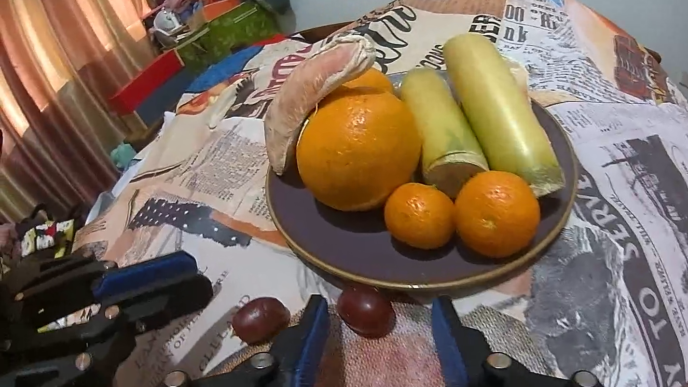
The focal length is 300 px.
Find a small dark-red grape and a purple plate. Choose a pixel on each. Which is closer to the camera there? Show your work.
Small dark-red grape: at (364, 310), depth ~ 11.7 cm
Purple plate: at (348, 245), depth ~ 15.1 cm
Depths: 11.7 < 15.1
Closer: small dark-red grape
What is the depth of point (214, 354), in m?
0.124
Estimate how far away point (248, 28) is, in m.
1.163
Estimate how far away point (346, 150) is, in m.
0.127
